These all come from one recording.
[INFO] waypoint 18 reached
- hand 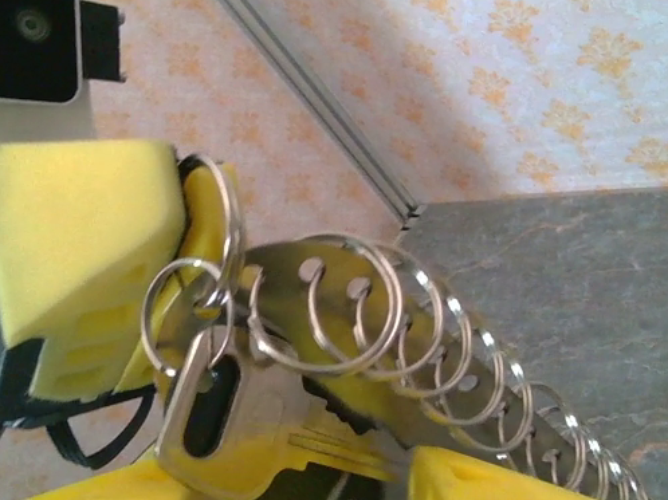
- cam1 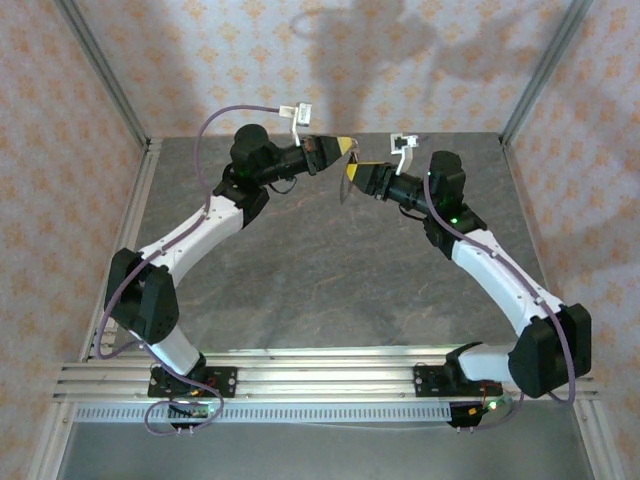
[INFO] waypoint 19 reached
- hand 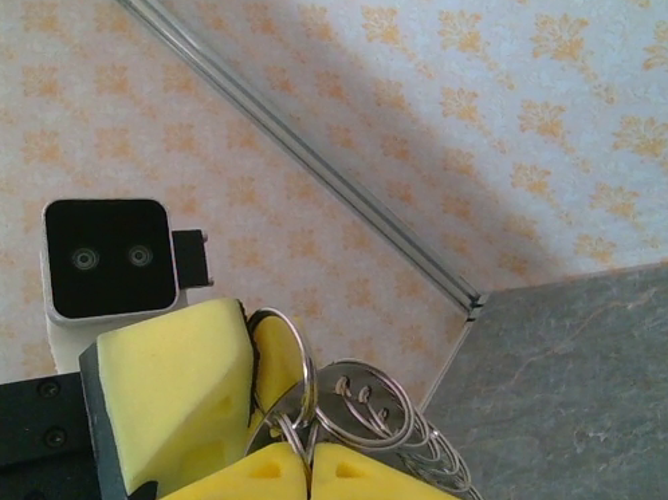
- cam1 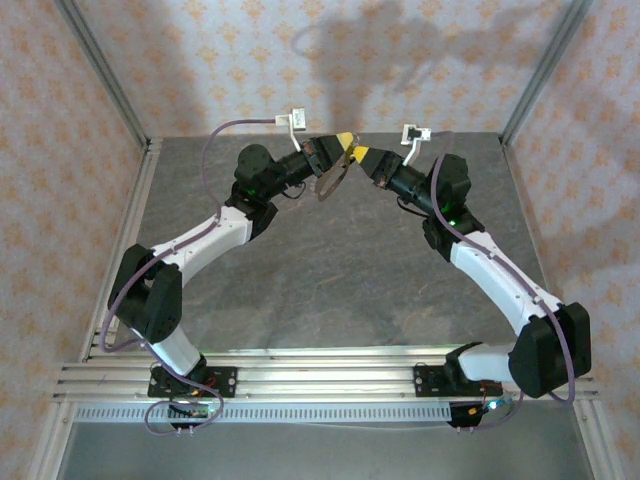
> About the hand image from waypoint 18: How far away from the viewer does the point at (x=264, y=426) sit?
about 3.3 inches
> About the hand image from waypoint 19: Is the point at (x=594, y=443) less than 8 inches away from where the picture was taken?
no
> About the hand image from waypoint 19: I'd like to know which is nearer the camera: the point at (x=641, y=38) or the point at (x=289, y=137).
the point at (x=641, y=38)
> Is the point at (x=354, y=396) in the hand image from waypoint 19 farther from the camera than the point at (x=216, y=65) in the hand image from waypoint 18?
no
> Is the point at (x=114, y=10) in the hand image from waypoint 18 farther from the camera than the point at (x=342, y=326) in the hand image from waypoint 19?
no
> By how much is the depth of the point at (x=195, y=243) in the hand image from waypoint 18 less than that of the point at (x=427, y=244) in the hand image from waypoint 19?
31.7 inches
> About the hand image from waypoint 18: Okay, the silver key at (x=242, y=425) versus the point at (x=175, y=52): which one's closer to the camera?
the silver key at (x=242, y=425)
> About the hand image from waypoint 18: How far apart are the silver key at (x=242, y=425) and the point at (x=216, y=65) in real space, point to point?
about 29.7 inches
